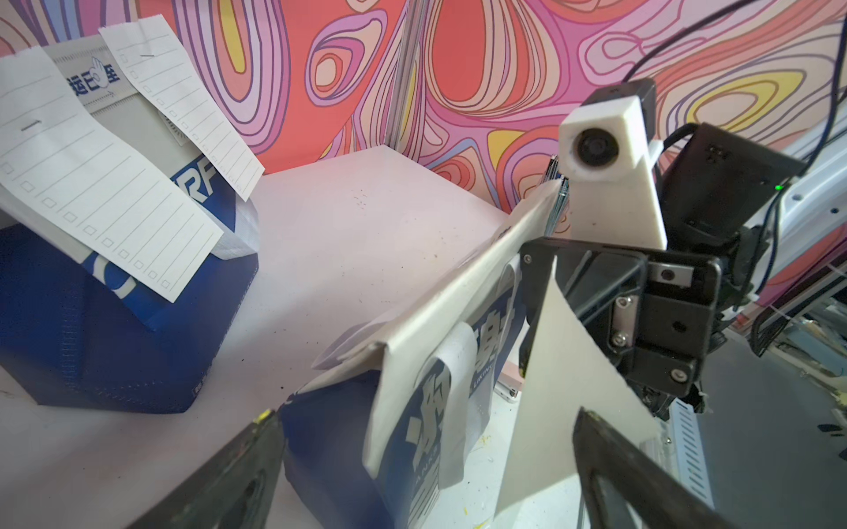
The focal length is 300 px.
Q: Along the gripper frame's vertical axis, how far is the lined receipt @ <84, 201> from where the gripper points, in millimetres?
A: up 39 mm
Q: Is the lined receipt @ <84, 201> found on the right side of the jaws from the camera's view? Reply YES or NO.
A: NO
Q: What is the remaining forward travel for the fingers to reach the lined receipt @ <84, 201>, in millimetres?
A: 106 mm
